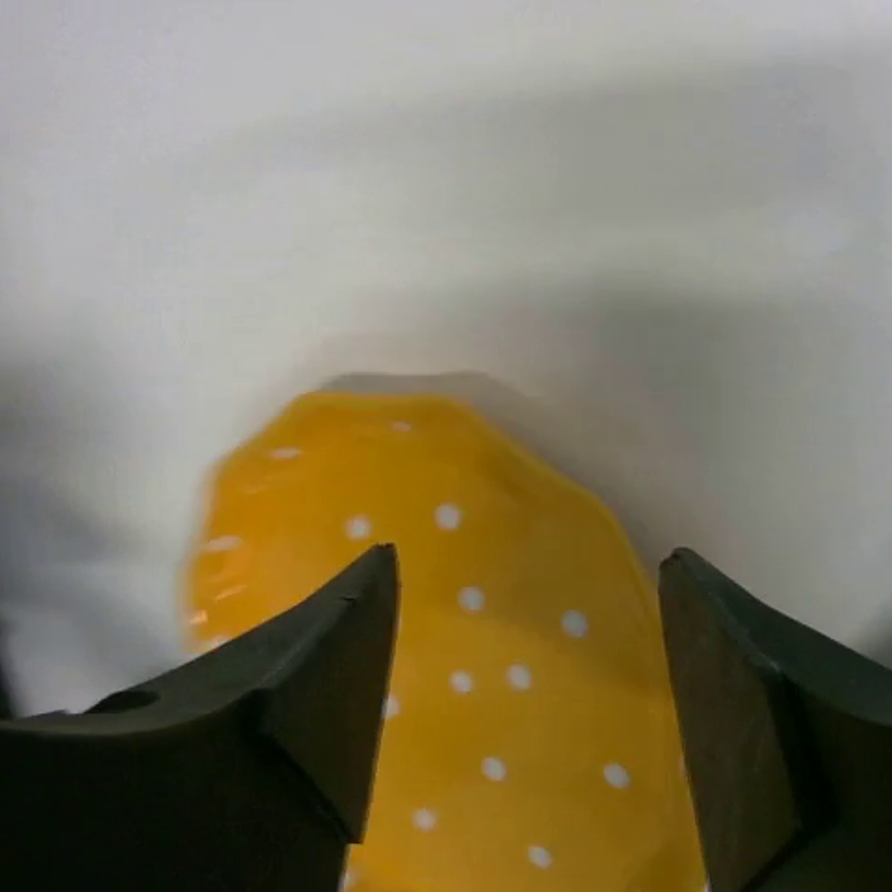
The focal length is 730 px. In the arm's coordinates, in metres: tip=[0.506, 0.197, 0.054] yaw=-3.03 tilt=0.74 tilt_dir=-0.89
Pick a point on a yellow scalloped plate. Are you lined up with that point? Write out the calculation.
Yellow scalloped plate: pixel (532, 775)
Spot straight below the gripper: (626, 484)
Gap right in the picture ≈ -0.023 m
Gap up in the picture ≈ -0.093 m
Picture right, in the arm's axes = (cos(yaw), sin(yaw)) = (cos(-3.03), sin(-3.03)) = (-0.994, -0.111)
Picture up, in the arm's axes = (-sin(yaw), cos(yaw)) = (0.111, -0.994)
Move = gap right × picture right + gap up × picture up = -0.023 × (-0.994, -0.111) + (-0.093) × (0.111, -0.994) = (0.013, 0.095) m
New position = tip + move = (0.506, 0.197) + (0.013, 0.095) = (0.519, 0.292) m
Length of the move = √(0.013² + 0.095²) = 0.096 m
Lined up (within 0.02 m)? 0.096 ≥ 0.02, so no
